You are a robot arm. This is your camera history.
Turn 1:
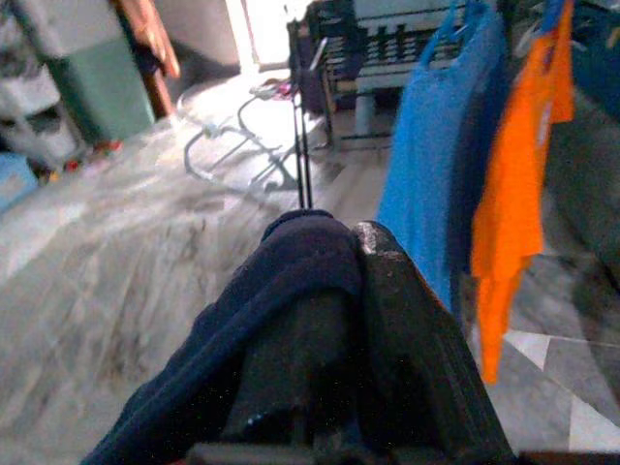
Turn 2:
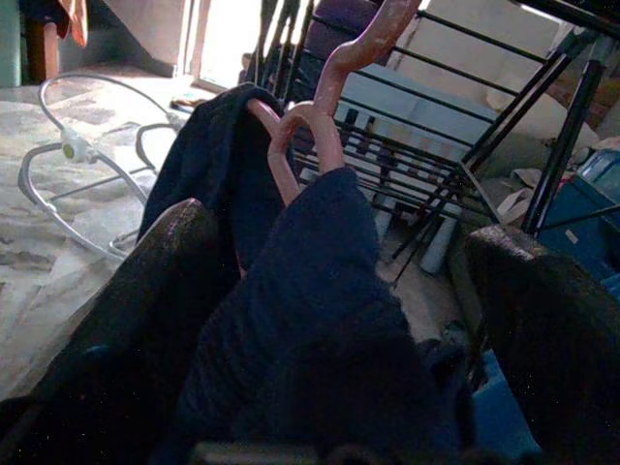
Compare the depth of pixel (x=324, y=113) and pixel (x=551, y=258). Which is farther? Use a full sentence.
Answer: In terms of distance to the camera, between pixel (x=324, y=113) and pixel (x=551, y=258) the larger belongs to pixel (x=324, y=113).
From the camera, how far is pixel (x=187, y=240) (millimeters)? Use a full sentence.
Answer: The estimated depth of pixel (x=187, y=240) from the camera is 80 mm.
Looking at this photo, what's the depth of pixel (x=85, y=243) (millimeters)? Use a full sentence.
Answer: The distance between the camera and pixel (x=85, y=243) comes out to 1052 mm.
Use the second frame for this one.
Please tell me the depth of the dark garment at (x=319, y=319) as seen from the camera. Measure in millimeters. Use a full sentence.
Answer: The distance between the lens and the dark garment at (x=319, y=319) is 81 mm.
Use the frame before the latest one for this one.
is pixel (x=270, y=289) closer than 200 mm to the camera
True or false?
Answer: true
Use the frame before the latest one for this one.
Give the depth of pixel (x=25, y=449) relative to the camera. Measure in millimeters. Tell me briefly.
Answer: Pixel (x=25, y=449) is at a depth of 904 mm.
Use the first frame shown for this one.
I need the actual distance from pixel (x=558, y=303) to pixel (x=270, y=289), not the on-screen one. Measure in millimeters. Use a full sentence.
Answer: A straight line from pixel (x=558, y=303) to pixel (x=270, y=289) would be 1170 mm long.
